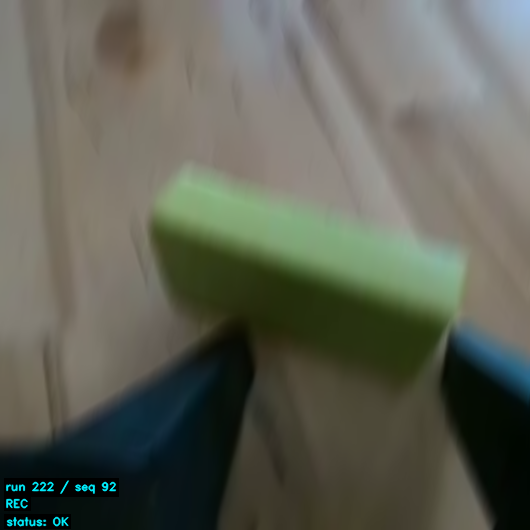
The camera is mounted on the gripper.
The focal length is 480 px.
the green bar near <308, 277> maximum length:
0.051 meters
